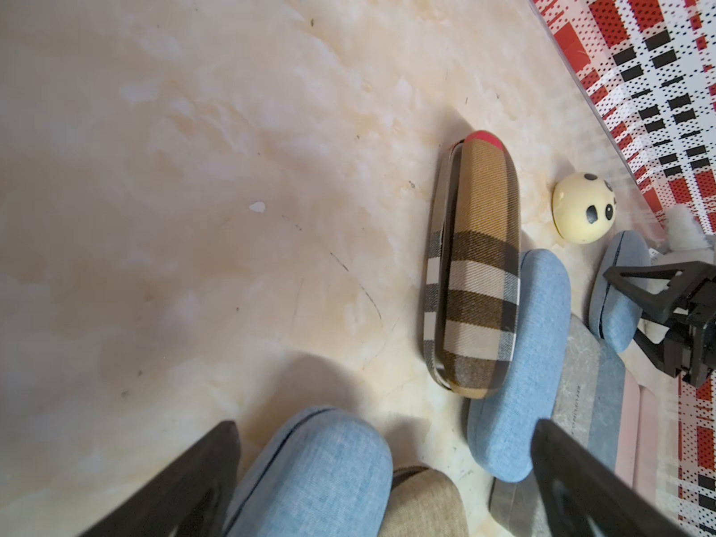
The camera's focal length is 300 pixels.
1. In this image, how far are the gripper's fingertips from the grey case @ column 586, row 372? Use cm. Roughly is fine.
24 centimetres.
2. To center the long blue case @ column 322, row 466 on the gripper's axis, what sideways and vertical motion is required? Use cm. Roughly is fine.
Left: 2 centimetres / down: 3 centimetres.
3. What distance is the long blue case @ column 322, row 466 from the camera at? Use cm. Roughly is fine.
12 centimetres.
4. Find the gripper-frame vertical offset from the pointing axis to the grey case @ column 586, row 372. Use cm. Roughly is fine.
Down: 11 centimetres.
